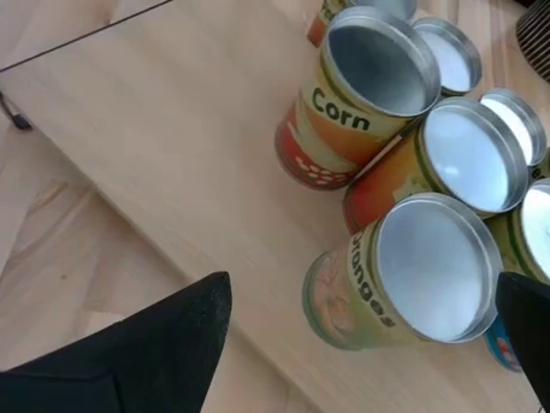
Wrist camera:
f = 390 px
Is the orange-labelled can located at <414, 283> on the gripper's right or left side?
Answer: Easy: right.
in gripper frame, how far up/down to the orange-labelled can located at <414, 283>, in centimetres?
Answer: You'd move 3.1 cm down.
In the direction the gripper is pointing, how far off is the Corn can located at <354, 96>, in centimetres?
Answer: 10.4 cm along the approach axis.
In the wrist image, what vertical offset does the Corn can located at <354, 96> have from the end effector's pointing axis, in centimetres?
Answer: Should be 4.4 cm up.
